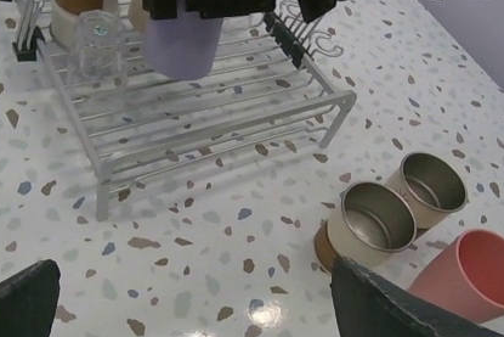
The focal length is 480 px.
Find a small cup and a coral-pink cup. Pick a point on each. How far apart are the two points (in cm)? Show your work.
Small cup: at (373, 225), depth: about 49.9 cm
Coral-pink cup: at (480, 260), depth: about 45.7 cm
Gap in the image plane: about 9.7 cm
Depth gap = 49.9 - 45.7 = 4.2 cm
Distance = sqrt(gap in the image plane^2 + depth gap^2) = sqrt(9.7^2 + 4.2^2) = 10.6 cm
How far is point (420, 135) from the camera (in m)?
0.663
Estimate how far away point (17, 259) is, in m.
0.418
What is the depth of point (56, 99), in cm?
53.0
